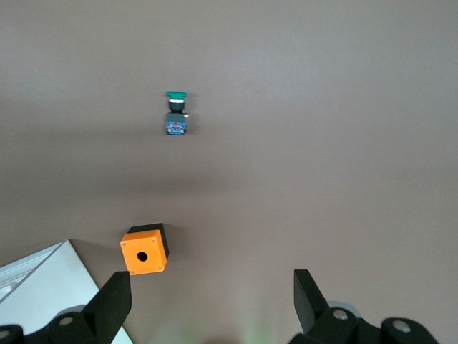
**The orange box at 144,251 — depth?
A) 13.8 in
B) 33.9 in
C) 21.6 in
D) 8.8 in**
C

**Before I pick it up, is the orange box at 144,251 wider than 8 in?
A) No
B) Yes**
A

